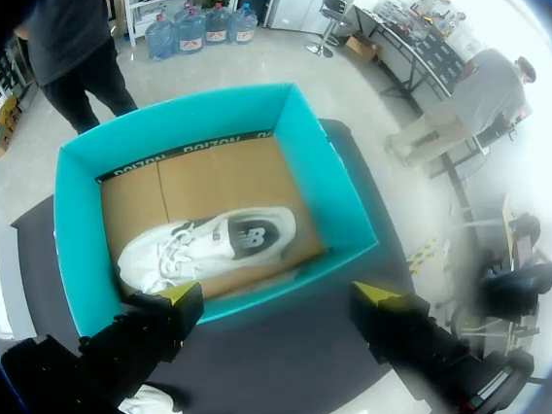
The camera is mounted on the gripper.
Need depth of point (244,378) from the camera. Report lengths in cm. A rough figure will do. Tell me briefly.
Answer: Looking through the camera, point (244,378) is about 28 centimetres away.
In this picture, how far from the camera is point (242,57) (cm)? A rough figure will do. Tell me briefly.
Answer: In camera coordinates, point (242,57) has a depth of 163 centimetres.
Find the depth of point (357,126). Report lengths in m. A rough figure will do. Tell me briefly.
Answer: The camera is separated from point (357,126) by 1.67 metres.
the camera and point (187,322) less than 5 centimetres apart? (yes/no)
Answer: no
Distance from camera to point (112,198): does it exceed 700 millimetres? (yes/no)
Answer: no
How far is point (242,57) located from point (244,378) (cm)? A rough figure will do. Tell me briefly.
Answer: The vector from point (242,57) to point (244,378) has a length of 227 centimetres.
